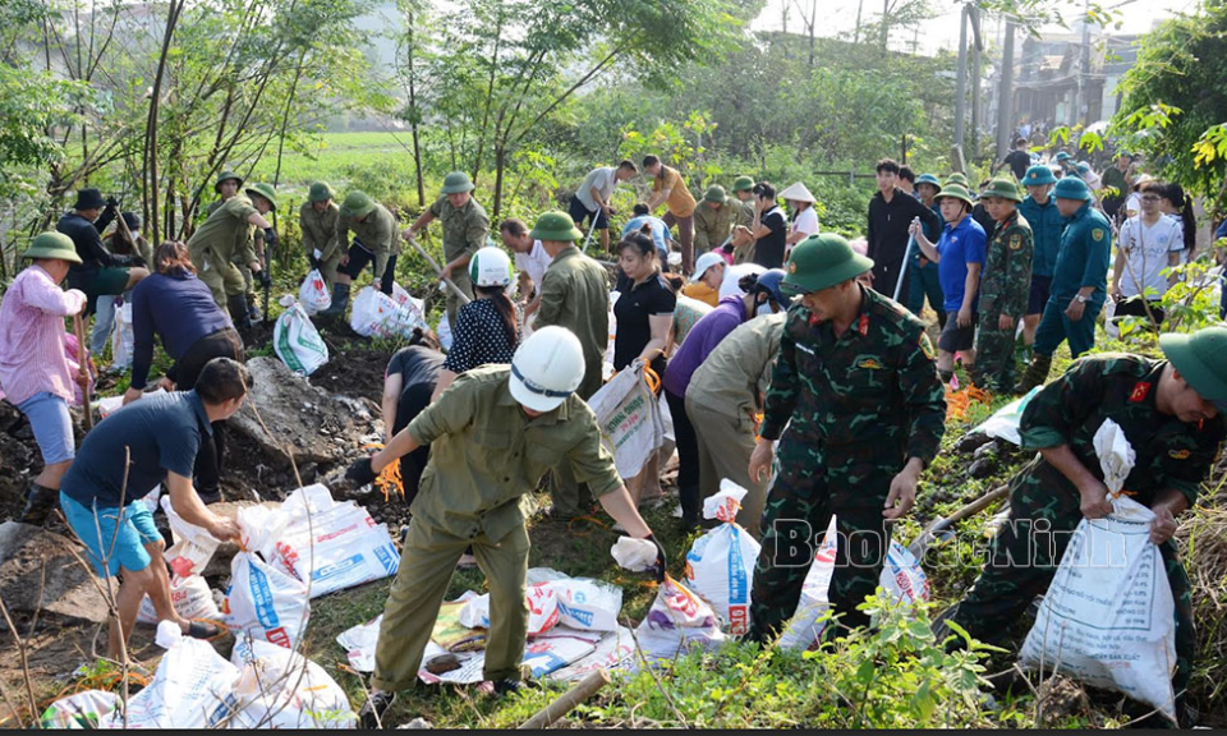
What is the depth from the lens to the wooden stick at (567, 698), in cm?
335.7
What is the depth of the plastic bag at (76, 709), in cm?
326.8
